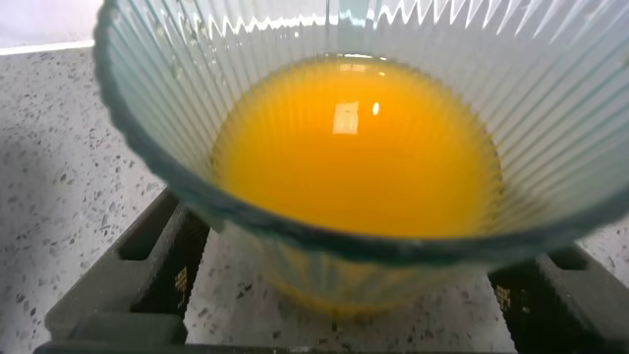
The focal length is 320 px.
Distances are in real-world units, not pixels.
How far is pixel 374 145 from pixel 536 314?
88 millimetres

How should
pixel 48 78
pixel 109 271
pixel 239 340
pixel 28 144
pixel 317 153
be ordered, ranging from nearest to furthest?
1. pixel 109 271
2. pixel 239 340
3. pixel 317 153
4. pixel 28 144
5. pixel 48 78

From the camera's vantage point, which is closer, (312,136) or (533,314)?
(533,314)

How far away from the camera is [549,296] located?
0.242 ft

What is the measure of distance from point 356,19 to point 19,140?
19.1 centimetres

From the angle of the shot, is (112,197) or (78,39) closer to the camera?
(112,197)

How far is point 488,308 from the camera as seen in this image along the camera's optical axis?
0.13 meters

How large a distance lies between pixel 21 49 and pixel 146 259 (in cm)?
22.7

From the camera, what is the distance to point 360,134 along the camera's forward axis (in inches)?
5.84

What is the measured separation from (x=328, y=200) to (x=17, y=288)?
0.14 meters

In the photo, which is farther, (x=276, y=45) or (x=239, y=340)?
(x=276, y=45)

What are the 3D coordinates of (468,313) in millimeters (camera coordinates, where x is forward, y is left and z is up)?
(126, -62, -53)

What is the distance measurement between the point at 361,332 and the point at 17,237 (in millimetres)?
158

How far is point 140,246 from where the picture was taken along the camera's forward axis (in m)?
0.08

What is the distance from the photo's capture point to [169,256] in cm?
7.9

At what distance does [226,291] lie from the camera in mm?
131

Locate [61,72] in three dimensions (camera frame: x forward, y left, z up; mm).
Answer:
(198, 157, 68)

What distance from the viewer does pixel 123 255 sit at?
7.7 cm

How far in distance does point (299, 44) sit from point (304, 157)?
2.36 inches

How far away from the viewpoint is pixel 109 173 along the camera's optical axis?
0.16 metres

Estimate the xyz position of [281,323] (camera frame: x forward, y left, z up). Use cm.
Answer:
(12.6, 1.2, -5.6)

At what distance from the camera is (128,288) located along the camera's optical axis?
69mm

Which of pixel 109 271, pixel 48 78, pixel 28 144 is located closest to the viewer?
pixel 109 271
